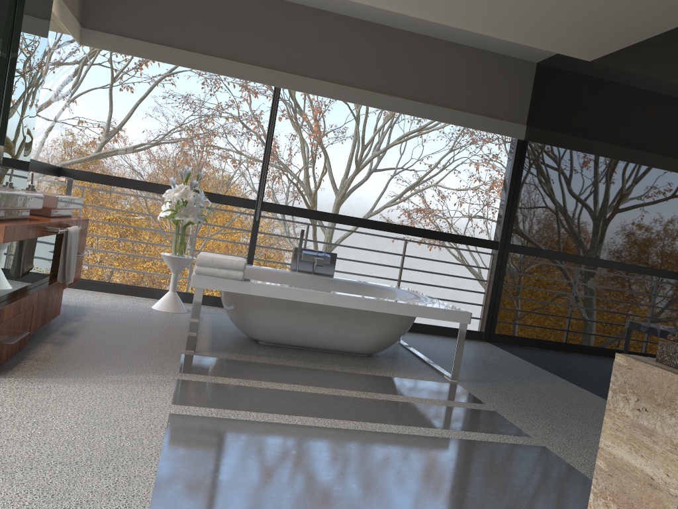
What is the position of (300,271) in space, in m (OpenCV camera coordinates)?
(-0.34, 0.20, 5.28)

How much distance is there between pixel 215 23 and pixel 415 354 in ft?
11.6

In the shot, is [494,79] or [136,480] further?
[494,79]

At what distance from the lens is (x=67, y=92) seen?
14479mm

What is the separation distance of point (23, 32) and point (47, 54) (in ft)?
40.4

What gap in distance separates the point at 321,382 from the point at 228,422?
1.02 meters

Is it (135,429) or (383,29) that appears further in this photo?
(383,29)

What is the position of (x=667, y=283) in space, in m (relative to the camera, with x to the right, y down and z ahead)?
(2.23, 0.24, 3.99)

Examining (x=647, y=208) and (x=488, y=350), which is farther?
(x=488, y=350)

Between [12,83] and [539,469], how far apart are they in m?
3.78

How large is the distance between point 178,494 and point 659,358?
1569mm

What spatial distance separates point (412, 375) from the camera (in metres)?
4.16

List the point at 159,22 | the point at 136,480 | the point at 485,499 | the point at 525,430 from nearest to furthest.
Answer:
1. the point at 136,480
2. the point at 485,499
3. the point at 525,430
4. the point at 159,22

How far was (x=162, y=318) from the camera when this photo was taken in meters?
4.71

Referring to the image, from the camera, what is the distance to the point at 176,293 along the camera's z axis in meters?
5.14

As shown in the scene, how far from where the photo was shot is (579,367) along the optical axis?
187 inches

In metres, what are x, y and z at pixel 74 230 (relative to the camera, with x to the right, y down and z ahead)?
(-1.65, -0.11, 3.65)

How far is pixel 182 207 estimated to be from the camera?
16.3ft

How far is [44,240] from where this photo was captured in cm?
351

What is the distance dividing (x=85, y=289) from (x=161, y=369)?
8.32ft

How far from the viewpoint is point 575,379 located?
4.78 metres

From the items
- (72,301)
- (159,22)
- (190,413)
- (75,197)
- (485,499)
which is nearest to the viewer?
(485,499)

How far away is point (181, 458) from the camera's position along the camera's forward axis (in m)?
2.19
